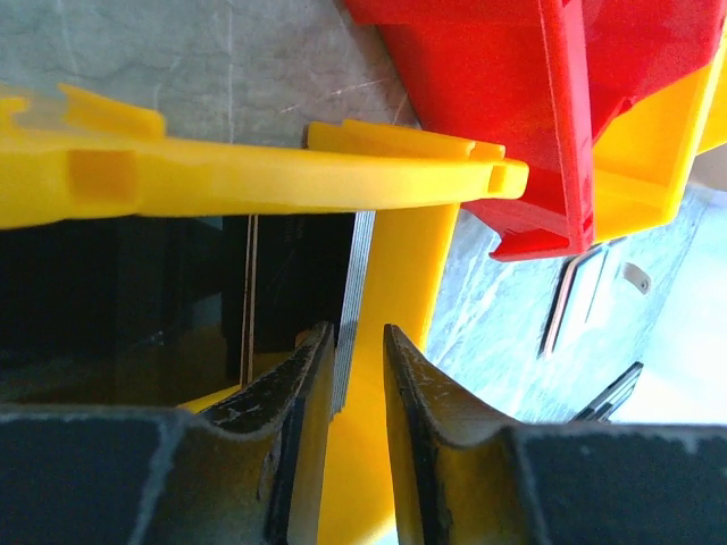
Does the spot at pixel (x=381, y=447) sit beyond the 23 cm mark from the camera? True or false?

false

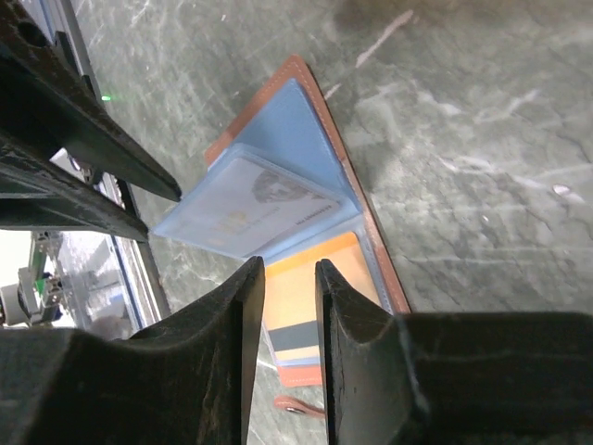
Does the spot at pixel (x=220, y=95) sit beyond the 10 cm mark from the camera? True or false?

true

